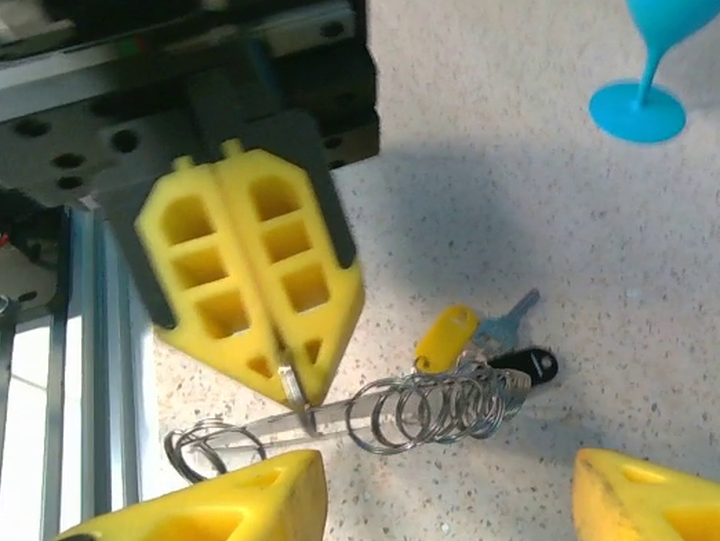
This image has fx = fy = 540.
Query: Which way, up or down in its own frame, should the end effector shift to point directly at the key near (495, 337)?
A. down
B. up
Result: A
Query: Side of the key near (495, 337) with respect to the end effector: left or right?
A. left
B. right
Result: B
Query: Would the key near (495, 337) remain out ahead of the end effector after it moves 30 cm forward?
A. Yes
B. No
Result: B
